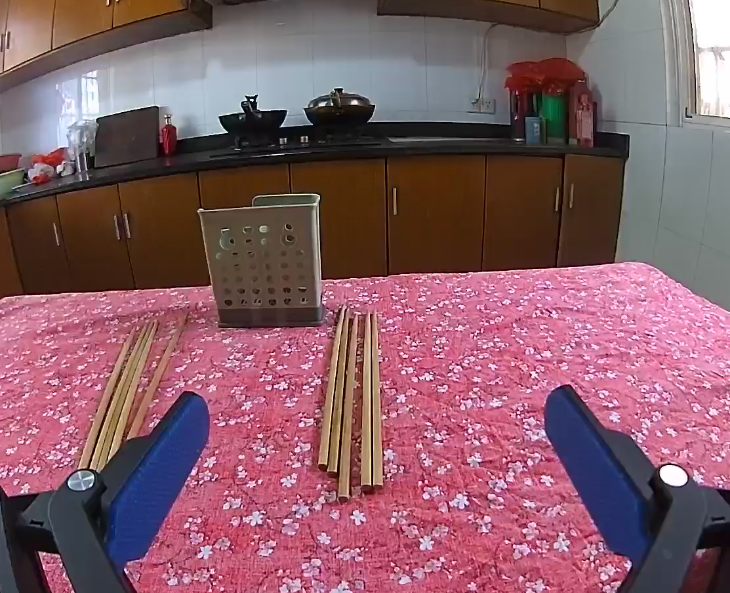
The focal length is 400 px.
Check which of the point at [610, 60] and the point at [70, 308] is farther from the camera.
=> the point at [610, 60]
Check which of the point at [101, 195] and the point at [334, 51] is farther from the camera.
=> the point at [334, 51]
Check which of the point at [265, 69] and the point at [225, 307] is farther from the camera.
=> the point at [265, 69]
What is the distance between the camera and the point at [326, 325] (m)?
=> The depth is 0.48 m.
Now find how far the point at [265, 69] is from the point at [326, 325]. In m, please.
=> About 1.90 m.
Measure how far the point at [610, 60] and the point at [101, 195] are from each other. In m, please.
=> Roughly 2.54 m in a straight line.
